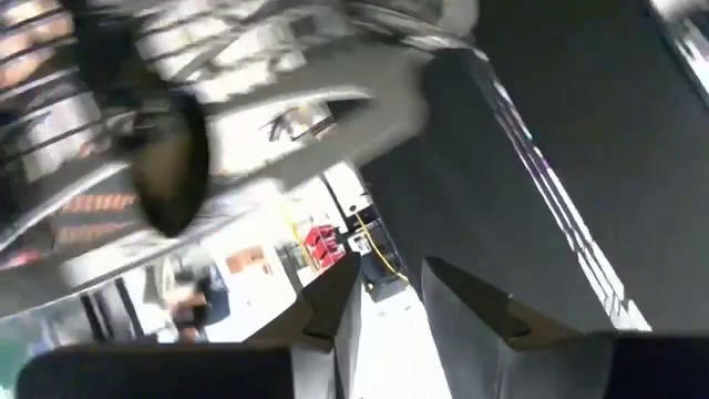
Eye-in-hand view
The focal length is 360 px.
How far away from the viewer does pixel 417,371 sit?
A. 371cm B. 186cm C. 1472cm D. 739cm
A
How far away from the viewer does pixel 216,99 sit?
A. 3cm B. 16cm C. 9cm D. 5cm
B
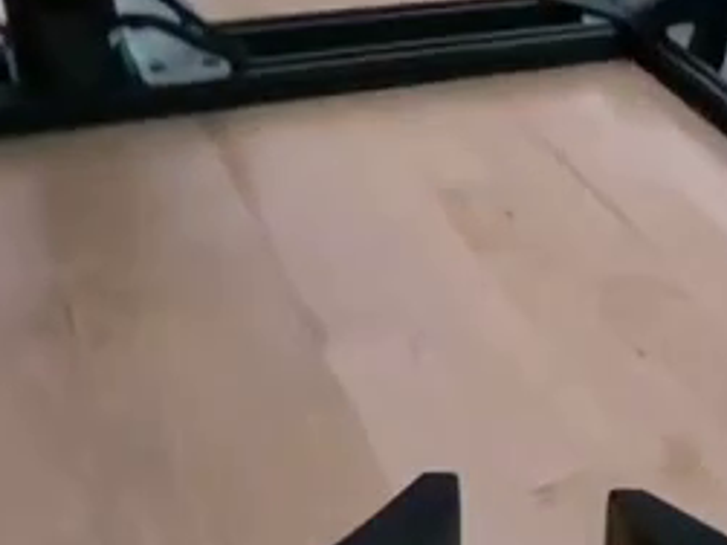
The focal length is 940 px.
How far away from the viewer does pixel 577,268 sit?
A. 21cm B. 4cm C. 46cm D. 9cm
C
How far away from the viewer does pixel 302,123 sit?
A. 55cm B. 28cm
A
